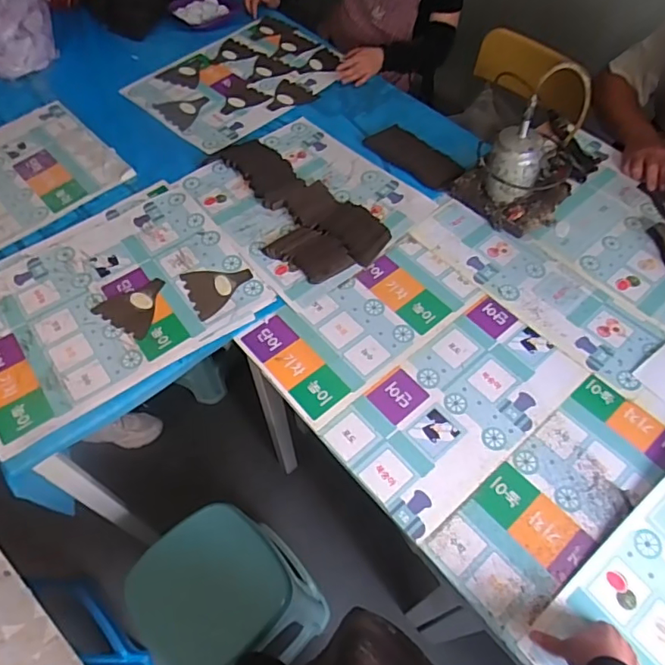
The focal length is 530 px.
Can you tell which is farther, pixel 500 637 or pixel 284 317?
pixel 284 317

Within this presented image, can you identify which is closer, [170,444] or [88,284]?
[88,284]

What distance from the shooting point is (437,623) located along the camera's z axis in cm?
130.7

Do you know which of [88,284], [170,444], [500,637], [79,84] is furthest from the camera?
[170,444]

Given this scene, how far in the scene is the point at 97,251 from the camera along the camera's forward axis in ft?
3.50

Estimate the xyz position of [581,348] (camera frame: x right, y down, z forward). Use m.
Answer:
(0.442, 0.029, 0.939)

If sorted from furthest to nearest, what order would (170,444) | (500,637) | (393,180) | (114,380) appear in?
1. (170,444)
2. (393,180)
3. (114,380)
4. (500,637)

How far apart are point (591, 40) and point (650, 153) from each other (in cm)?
80.5

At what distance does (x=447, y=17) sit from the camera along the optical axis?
1.39 m

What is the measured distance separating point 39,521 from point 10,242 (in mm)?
805

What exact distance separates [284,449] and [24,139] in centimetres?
98.6

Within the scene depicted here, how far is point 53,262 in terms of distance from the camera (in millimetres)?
1051

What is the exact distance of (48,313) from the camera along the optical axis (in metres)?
0.98

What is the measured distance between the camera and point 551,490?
32.38 inches

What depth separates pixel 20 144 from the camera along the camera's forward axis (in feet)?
4.08

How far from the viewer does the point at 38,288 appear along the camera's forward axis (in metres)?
1.01

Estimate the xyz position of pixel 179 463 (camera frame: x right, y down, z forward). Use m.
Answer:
(-0.473, 0.405, 1.629)

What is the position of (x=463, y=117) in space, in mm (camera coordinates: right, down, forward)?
(374, -614, 1512)

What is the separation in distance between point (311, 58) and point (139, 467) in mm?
1263

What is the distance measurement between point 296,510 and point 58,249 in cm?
97.5

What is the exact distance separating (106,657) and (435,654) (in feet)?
2.57

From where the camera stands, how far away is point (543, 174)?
1.10 meters

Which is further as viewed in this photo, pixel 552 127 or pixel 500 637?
pixel 552 127
